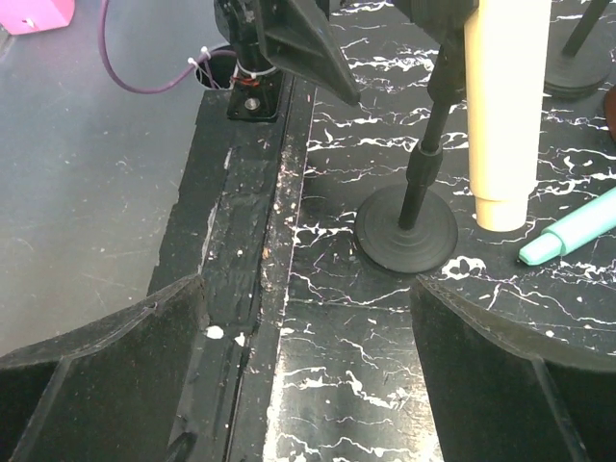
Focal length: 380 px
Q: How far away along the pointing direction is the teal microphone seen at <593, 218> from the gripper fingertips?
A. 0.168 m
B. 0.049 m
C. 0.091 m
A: A. 0.168 m
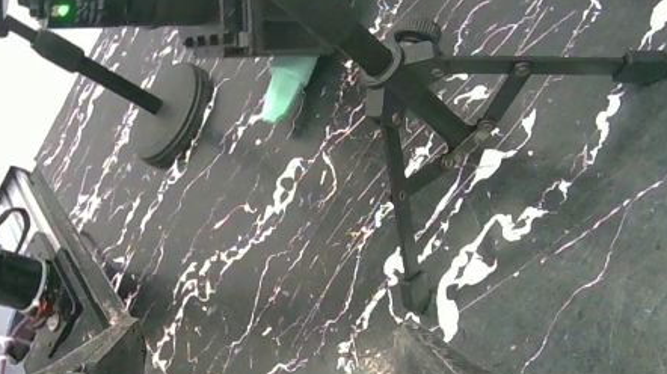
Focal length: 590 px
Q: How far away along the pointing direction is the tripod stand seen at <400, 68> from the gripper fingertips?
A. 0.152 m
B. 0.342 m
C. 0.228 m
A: A. 0.152 m
